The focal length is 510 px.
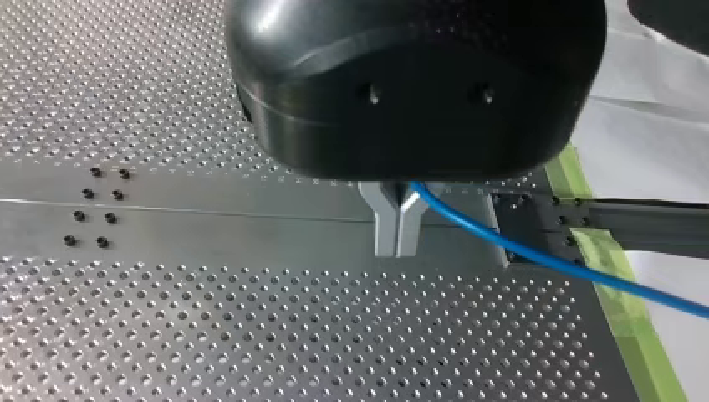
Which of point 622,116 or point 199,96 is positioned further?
point 622,116

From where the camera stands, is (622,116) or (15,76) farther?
(622,116)

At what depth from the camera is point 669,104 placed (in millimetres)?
798

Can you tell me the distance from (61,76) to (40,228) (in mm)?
239

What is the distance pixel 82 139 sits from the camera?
1.894 ft

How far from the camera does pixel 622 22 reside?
3.179ft

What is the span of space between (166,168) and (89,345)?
0.692ft

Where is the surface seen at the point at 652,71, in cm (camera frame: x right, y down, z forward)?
(49.6, -24.7, 86.4)

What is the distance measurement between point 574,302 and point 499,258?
0.287 feet

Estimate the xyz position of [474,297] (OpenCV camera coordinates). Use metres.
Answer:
(0.117, 0.082, 0.521)

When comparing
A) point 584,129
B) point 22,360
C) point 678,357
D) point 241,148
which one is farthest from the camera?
point 584,129

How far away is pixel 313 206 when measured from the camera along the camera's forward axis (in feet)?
1.854

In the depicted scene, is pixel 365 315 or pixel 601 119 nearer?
pixel 365 315

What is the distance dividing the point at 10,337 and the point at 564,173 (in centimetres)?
62.3

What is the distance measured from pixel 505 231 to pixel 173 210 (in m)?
0.365

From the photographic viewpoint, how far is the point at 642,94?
802 mm

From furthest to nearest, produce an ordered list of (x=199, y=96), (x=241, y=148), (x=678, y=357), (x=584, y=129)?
(x=584, y=129) > (x=199, y=96) > (x=241, y=148) > (x=678, y=357)

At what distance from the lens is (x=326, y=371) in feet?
1.495

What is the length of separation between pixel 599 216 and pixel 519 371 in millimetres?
252

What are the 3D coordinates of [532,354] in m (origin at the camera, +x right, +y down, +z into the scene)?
(0.167, 0.133, 0.494)

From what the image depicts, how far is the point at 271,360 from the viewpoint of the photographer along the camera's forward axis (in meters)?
0.451

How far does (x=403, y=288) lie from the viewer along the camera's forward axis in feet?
1.691

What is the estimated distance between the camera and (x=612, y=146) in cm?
70.5
